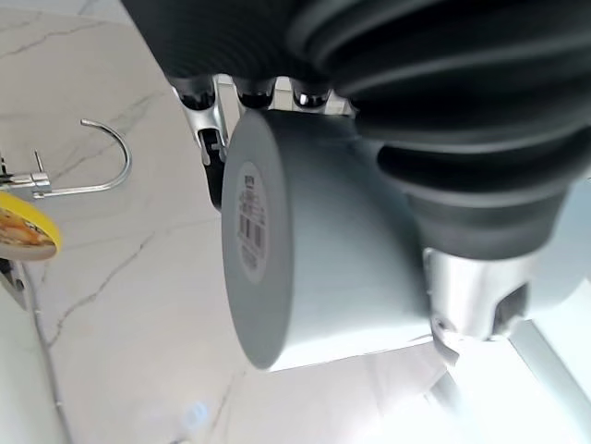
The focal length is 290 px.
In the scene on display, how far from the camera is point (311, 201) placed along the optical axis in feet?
0.24

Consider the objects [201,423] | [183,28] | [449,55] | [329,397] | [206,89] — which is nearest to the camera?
[449,55]

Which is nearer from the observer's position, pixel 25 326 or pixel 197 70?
pixel 197 70

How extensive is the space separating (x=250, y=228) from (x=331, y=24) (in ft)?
0.20

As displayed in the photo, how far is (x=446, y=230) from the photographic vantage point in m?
0.06

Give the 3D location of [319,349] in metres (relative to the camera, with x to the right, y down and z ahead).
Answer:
(0.005, 0.032, 0.083)

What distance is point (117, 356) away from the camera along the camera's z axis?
2.101 feet

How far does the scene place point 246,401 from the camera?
73.3 cm

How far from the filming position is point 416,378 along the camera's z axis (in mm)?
983

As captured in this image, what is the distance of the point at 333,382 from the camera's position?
0.87m

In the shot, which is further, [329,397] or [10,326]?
[329,397]

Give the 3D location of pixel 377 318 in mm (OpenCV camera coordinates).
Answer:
(21, 22, 81)

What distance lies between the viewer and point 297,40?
0.06m

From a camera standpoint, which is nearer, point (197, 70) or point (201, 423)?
point (197, 70)

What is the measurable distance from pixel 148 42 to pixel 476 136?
8.2 centimetres

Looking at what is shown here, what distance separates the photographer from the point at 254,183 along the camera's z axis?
0.09 m

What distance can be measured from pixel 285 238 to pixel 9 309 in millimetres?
617

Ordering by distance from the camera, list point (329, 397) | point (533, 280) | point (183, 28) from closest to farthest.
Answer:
point (183, 28), point (533, 280), point (329, 397)

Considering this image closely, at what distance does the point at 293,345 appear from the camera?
7.8cm

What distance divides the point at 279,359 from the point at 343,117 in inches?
3.04

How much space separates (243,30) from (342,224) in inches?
1.96

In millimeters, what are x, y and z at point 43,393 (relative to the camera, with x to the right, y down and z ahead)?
(-480, 287, 530)
